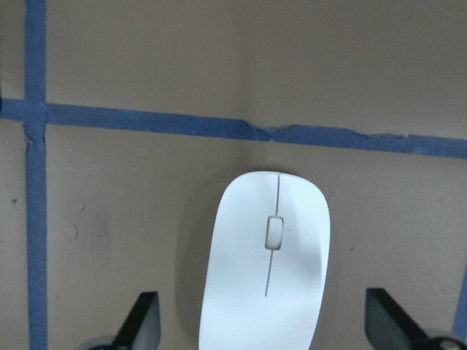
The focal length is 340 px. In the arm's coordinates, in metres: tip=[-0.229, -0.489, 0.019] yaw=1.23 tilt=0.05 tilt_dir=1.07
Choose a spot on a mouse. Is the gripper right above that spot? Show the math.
Mouse: at (270, 251)
Spot straight below the gripper: (258, 291)
Offset right in the picture ≈ 0.006 m
Offset up in the picture ≈ 0.020 m
Picture right, in the arm's axes = (cos(yaw), sin(yaw)) = (cos(1.23), sin(1.23)) = (0.334, 0.942)
Picture up, in the arm's axes = (-sin(yaw), cos(yaw)) = (-0.942, 0.334)
Move = offset right × picture right + offset up × picture up = 0.006 × (0.334, 0.942) + 0.020 × (-0.942, 0.334) = (-0.017, 0.012) m
Target = tip + move = (-0.229, -0.489) + (-0.017, 0.012) = (-0.246, -0.477) m
Distance to move = √((-0.017)² + 0.012²) = 0.021 m
Lined up (within 0.02 m)? 0.021 ≥ 0.02, so no
